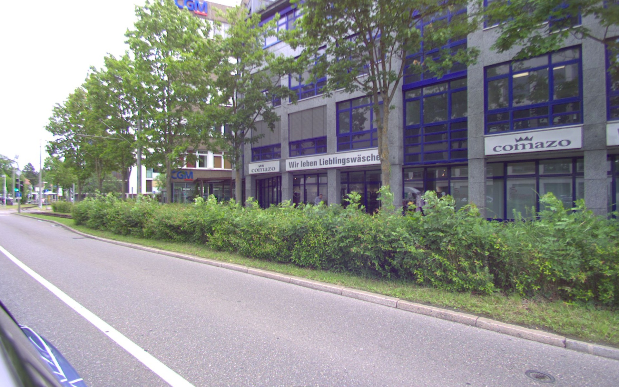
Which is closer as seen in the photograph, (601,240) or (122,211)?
(601,240)

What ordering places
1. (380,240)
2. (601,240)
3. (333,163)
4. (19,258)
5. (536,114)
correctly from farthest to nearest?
(333,163)
(536,114)
(19,258)
(380,240)
(601,240)

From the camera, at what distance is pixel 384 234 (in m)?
5.30

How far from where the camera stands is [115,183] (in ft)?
193

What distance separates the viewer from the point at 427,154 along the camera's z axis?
50.7 ft

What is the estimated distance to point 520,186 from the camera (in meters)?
14.7

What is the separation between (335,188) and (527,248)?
13.9m

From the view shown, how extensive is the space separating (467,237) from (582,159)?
1289cm

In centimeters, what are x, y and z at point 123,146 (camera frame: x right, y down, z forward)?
(-1423, -346, 2521)

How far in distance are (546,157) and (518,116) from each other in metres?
2.98

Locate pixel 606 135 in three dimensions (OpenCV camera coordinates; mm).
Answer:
(10138, -1841, 10789)

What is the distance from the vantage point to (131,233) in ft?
38.5

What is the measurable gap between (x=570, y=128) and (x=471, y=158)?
11.0 ft

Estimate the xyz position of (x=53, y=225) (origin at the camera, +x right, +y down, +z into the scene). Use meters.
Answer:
(-16.36, 2.08, 20.96)

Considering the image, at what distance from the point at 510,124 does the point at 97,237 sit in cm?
1728

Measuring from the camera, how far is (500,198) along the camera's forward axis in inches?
610

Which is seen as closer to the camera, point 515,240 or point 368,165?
point 515,240

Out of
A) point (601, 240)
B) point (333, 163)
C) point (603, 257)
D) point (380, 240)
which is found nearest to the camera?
point (603, 257)

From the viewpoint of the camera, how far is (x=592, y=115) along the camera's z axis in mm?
11033

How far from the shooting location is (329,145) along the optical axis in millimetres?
18401

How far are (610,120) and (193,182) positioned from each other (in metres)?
30.6

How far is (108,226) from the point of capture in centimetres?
1384

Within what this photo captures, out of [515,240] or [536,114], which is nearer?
[515,240]
